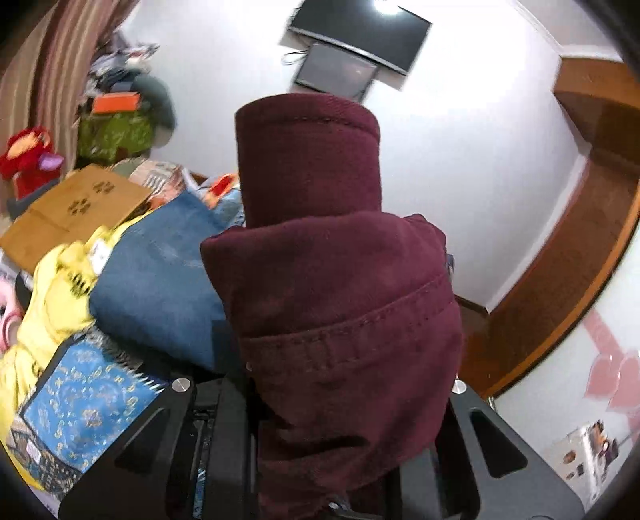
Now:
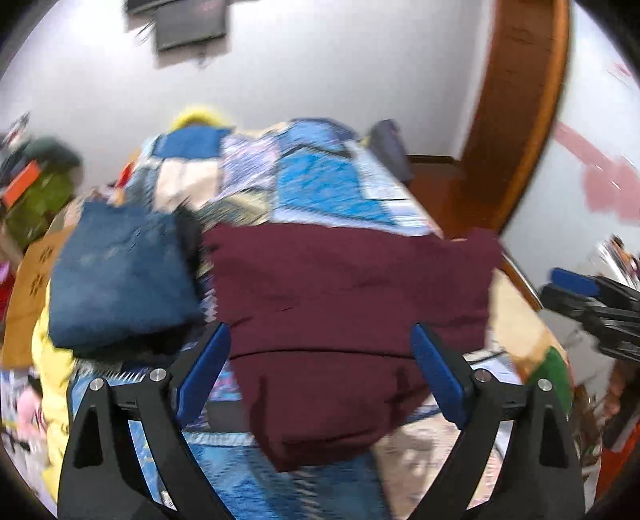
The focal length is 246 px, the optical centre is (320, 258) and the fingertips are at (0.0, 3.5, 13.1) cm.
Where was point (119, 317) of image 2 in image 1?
[183, 337]
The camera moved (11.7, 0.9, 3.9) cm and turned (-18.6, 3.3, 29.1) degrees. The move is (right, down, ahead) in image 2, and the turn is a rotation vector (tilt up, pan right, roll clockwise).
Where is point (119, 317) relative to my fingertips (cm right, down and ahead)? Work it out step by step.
Match in image 1: (183, 337)
Lens distortion: too large to triangulate
Depth ~ 21.1 cm
Right of the camera ~ -23.7 cm
Down from the camera ~ 6.9 cm
From the fingertips = (right, down, depth) - fingertips = (-23.7, 6.9, 21.1) - (0.0, 3.5, 13.1) = (-23.7, 3.4, 8.0) cm
Would the fingertips close on that exact spot? no
